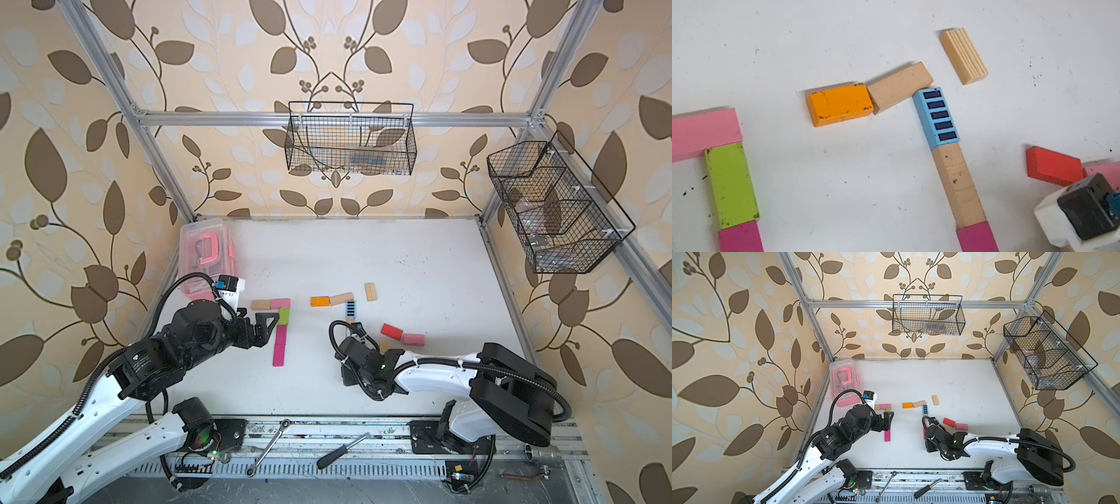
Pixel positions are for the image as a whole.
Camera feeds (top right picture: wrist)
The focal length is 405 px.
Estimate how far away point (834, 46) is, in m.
0.414
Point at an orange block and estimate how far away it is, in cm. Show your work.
Position in the image: (838, 104)
Edges: (809, 110), (870, 97)
Apparent size = sqrt((870 - 809)^2 + (110 - 97)^2) = 62 px
Actual size: about 5.9 cm
Depth = focal length * actual size / apparent size = 405 * 5.9 / 62 = 38.5 cm
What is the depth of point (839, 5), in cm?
43.9
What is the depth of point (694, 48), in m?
0.363
